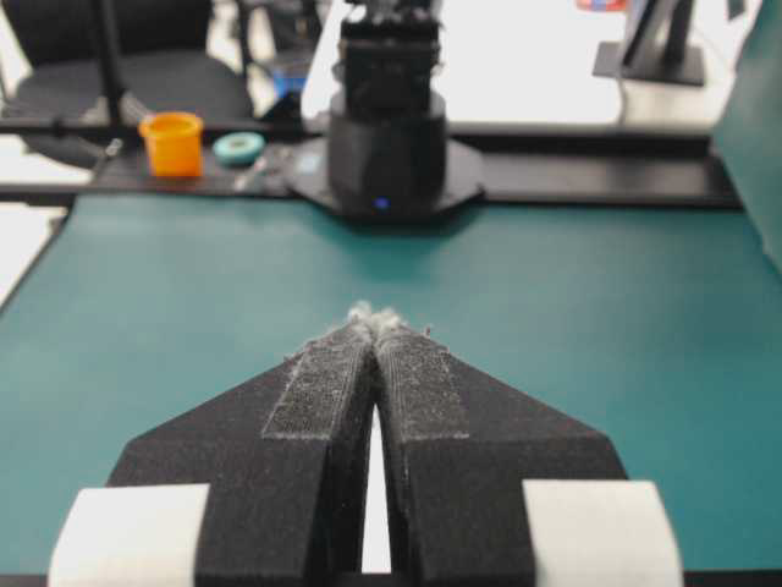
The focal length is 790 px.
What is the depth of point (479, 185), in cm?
83.8
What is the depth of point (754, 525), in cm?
48.3
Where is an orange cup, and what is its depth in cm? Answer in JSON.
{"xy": [172, 133], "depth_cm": 84.7}
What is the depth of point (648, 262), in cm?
74.6
